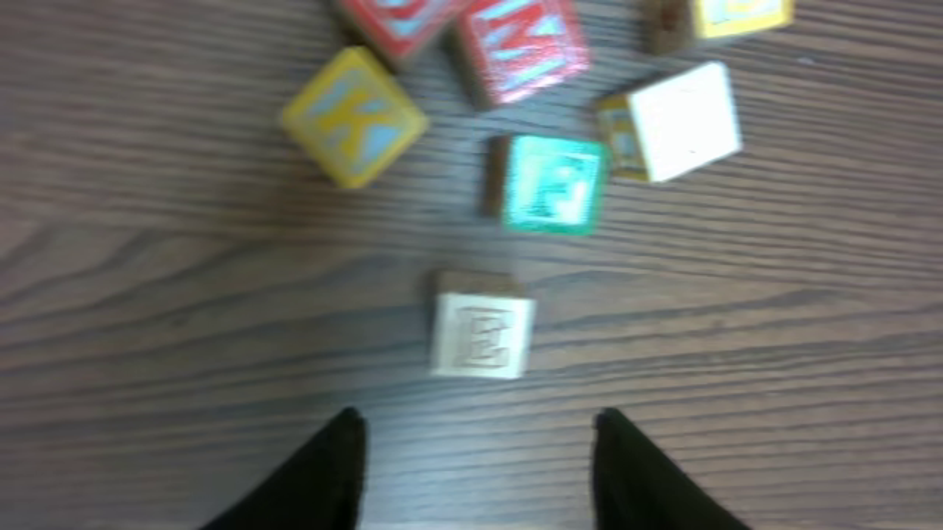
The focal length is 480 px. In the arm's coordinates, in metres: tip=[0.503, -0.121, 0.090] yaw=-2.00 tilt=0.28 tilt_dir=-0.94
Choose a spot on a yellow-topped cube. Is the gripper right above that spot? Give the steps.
Yellow-topped cube: pixel (355, 122)
Spot straight below the gripper: (443, 329)
Gap right in the image: about -0.026 m
Gap up in the image: about 0.063 m
Image right, in the arm's axes = (cos(yaw), sin(yaw)) = (cos(-2.00), sin(-2.00)) = (-0.416, -0.909)
Image up, in the arm's axes = (-sin(yaw), cos(yaw)) = (0.909, -0.416)
Move = gap right * image right + gap up * image up = -0.026 * (-0.416, -0.909) + 0.063 * (0.909, -0.416) = (0.068, -0.003) m
Goal = tip + move = (0.503, -0.121) + (0.068, -0.003) = (0.571, -0.124) m
Distance to move = sqrt(0.068^2 + (-0.003)^2) = 0.068 m
Lined up (within 0.02 m)? 0.068 >= 0.02, so no
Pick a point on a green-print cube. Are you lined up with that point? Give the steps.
Green-print cube: pixel (554, 167)
Spot straight below the gripper: (443, 329)
Gap right in the image: about 0.034 m
Gap up in the image: about 0.052 m
Image right, in the arm's axes = (cos(yaw), sin(yaw)) = (cos(-2.00), sin(-2.00)) = (-0.416, -0.909)
Image up, in the arm's axes = (-sin(yaw), cos(yaw)) = (0.909, -0.416)
Move = gap right * image right + gap up * image up = 0.034 * (-0.416, -0.909) + 0.052 * (0.909, -0.416) = (0.033, -0.053) m
Goal = tip + move = (0.503, -0.121) + (0.033, -0.053) = (0.536, -0.174) m
Distance to move = sqrt(0.033^2 + (-0.053)^2) = 0.062 m
Lined up (within 0.02 m)? 0.062 >= 0.02, so no
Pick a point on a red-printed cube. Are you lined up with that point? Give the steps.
Red-printed cube: pixel (522, 41)
Spot straight below the gripper: (443, 329)
Gap right in the image: about 0.022 m
Gap up in the image: about 0.087 m
Image right, in the arm's axes = (cos(yaw), sin(yaw)) = (cos(-2.00), sin(-2.00)) = (-0.416, -0.909)
Image up, in the arm's axes = (-sin(yaw), cos(yaw)) = (0.909, -0.416)
Move = gap right * image right + gap up * image up = 0.022 * (-0.416, -0.909) + 0.087 * (0.909, -0.416) = (0.070, -0.056) m
Goal = tip + move = (0.503, -0.121) + (0.070, -0.056) = (0.573, -0.177) m
Distance to move = sqrt(0.070^2 + (-0.056)^2) = 0.090 m
Lined up (within 0.02 m)? 0.090 >= 0.02, so no
